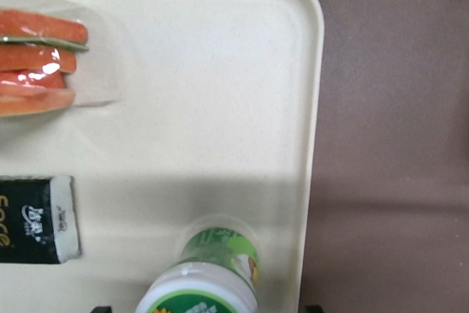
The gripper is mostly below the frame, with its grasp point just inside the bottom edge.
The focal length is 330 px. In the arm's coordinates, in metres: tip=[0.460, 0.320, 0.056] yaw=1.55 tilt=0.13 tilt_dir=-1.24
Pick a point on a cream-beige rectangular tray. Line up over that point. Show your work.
Cream-beige rectangular tray: pixel (206, 135)
Going straight down, the gripper lands at: (211, 309)
Offset right in the picture ≈ -0.012 m
Offset up in the picture ≈ 0.081 m
Picture right, in the arm's axes = (cos(yaw), sin(yaw)) = (cos(1.55), sin(1.55)) = (0.021, 1.000)
Picture up, in the arm's axes = (-sin(yaw), cos(yaw)) = (-1.000, 0.021)
Move = offset right × picture right + offset up × picture up = -0.012 × (0.021, 1.000) + 0.081 × (-1.000, 0.021) = (-0.081, -0.010) m
New position = tip + move = (0.460, 0.320) + (-0.081, -0.010) = (0.379, 0.310) m
Length of the move = √((-0.081)² + (-0.010)²) = 0.082 m
Lined up before the move (within 0.02 m)? 0.082 ≥ 0.02, so no
